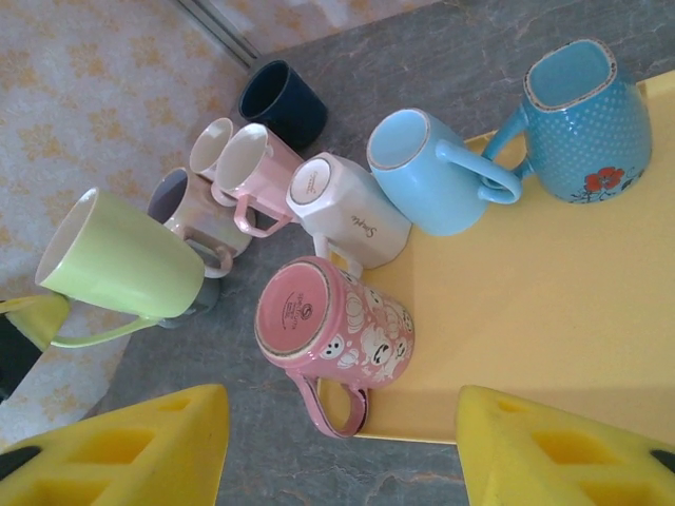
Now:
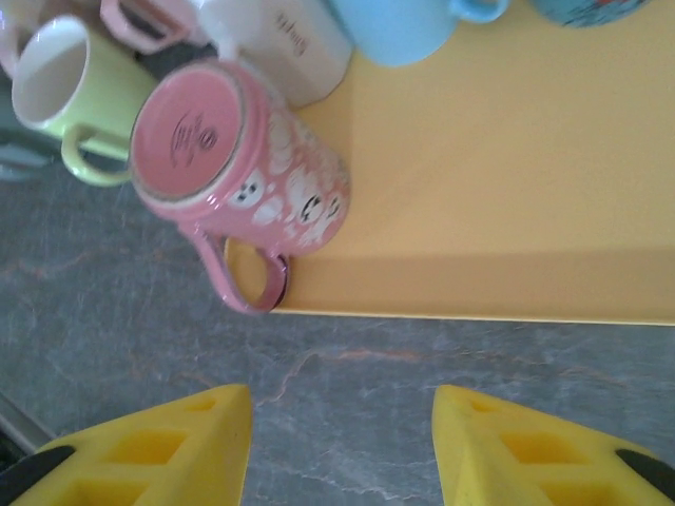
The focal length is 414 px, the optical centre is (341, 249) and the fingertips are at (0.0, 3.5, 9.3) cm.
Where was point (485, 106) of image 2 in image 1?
[515, 267]
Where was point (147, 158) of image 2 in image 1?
[266, 325]
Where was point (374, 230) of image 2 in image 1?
[435, 367]
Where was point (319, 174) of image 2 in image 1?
[386, 327]
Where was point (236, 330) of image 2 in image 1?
[327, 452]
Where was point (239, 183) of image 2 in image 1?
[327, 343]
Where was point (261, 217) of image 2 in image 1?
[343, 363]
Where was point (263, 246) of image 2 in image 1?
[346, 382]
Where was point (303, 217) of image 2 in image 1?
[375, 360]
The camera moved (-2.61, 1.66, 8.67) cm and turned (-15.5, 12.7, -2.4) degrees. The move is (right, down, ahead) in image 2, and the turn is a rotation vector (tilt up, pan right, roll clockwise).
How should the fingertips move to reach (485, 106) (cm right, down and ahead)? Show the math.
Same point in image 1: (515, 267)
Lens distortion: small
Corrected for the turn = (515, 267) rotated by (15.5, -12.7, 2.4) degrees = (418, 161)
Parallax in x = 418 - 485 = -67 px
Pixels from centre = 418 - 341 = 77 px
Depth = (focal length * move right - pixels from centre * move ahead) / parallax = (414 * (-2.61) - 77 * 8.67) / (-67) = (-1080.54 - 667.59) / (-67) = -1748.13 / (-67) = 26.1 cm
Right of the camera = (x - centre x) * depth / focal length = (485 - 341) * 26.1 / 414 = 9.1 cm
Down from the camera = (y - centre y) * depth / focal length = (106 - 249) * 26.1 / 414 = -9.0 cm
From the fingertips = (right, down, depth) - fingertips = (9.1, -9.0, 26.1) - (0.0, 3.5, 9.3) = (9.1, -12.5, 16.8) cm
If I closed now, would that point be between the fingertips? no
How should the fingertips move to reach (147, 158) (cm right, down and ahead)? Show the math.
Same point in image 1: (266, 325)
Lens distortion: small
Corrected for the turn = (266, 325) rotated by (15.5, -12.7, 2.4) degrees = (166, 208)
Parallax in y = 208 - 158 = 50 px
Pixels from centre = 208 - 249 = -41 px
Depth = (focal length * move down - pixels from centre * move ahead) / parallax = (414 * 1.66 - (-41) * 8.67) / 50 = (687.24 - (-355.47)) / 50 = 1042.71 / 50 = 20.9 cm
Right of the camera ≈ -9.9 cm
Down from the camera ≈ -4.6 cm
From the fingertips = (right, down, depth) - fingertips = (-9.9, -4.6, 20.9) - (0.0, 3.5, 9.3) = (-9.9, -8.1, 11.6) cm
If I closed now, would that point be between the fingertips? no
